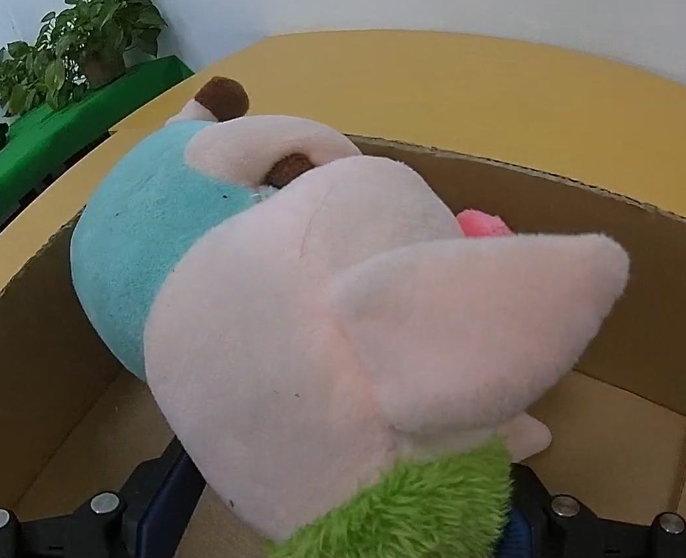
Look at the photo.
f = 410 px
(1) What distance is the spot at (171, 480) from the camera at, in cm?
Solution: Somewhere near 7.6 cm.
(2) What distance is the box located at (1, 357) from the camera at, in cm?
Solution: Somewhere near 13.0 cm.
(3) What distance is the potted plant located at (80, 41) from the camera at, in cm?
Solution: Somewhere near 70.6 cm.
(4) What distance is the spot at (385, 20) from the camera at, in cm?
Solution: Somewhere near 60.6 cm.
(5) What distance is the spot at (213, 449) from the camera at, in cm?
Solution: Somewhere near 7.0 cm.
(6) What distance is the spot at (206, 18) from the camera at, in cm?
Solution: Somewhere near 79.1 cm.
